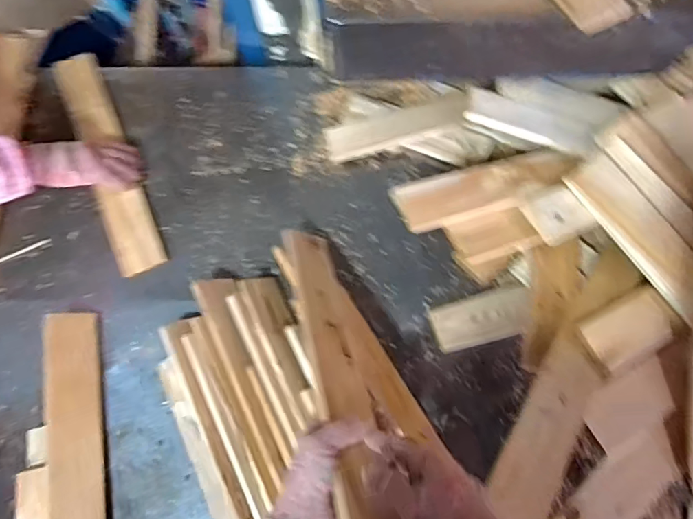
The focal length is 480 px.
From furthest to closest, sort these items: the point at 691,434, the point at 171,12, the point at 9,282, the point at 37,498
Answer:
the point at 171,12
the point at 9,282
the point at 37,498
the point at 691,434

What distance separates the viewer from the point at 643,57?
69.7 centimetres

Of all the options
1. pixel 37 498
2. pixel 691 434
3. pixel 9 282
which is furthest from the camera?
pixel 9 282

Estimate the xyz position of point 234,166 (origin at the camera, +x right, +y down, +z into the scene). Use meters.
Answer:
(-0.205, -0.171, 0.885)

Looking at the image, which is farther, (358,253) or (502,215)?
(358,253)

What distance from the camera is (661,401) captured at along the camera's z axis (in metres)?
0.626

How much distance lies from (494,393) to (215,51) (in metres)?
1.067

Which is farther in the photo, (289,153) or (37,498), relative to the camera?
(289,153)

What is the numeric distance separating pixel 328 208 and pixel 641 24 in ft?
1.724

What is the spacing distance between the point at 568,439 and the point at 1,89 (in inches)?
43.69

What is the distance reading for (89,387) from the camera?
2.398ft

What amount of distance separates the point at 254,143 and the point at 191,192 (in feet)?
0.481

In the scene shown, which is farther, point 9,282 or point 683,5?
point 9,282

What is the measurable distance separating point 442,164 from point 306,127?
10.39 inches

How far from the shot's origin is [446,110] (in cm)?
86.8

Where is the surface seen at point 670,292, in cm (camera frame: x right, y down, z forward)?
(43.5, 4.4, 64.5)

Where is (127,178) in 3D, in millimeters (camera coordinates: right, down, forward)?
(-378, -140, 838)

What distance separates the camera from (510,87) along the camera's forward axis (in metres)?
0.773

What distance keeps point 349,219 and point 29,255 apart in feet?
1.811

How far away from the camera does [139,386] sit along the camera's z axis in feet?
2.456

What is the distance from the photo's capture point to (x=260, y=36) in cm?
89.7

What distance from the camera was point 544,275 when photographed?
28.07 inches

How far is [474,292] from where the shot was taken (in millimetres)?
777
